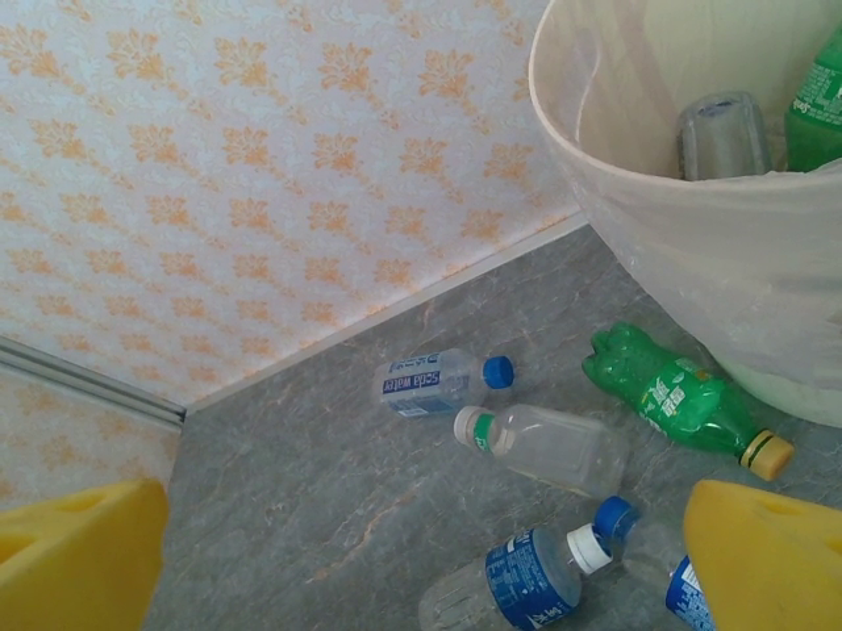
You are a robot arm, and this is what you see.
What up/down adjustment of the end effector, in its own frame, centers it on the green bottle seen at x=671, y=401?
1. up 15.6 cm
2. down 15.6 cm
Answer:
2. down 15.6 cm
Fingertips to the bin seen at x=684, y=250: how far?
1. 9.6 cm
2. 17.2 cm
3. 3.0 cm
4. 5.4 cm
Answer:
2. 17.2 cm
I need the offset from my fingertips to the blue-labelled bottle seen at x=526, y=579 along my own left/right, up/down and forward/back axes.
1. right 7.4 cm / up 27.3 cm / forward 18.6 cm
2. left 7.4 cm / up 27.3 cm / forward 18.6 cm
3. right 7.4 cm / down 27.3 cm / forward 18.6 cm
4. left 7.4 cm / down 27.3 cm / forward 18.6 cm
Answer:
3. right 7.4 cm / down 27.3 cm / forward 18.6 cm
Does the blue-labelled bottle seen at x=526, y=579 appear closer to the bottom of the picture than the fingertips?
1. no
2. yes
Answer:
2. yes
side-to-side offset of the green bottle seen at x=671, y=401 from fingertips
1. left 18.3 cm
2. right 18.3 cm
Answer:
2. right 18.3 cm
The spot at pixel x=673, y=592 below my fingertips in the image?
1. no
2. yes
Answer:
2. yes
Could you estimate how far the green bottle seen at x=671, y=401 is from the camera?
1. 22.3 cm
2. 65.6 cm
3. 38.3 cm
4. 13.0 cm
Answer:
3. 38.3 cm
